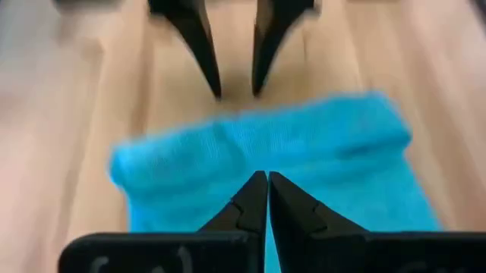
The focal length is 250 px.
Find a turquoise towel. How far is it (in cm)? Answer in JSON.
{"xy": [331, 141], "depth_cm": 17.7}
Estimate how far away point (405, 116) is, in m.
0.192
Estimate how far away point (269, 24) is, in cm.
15.4
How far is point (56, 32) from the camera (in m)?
0.199
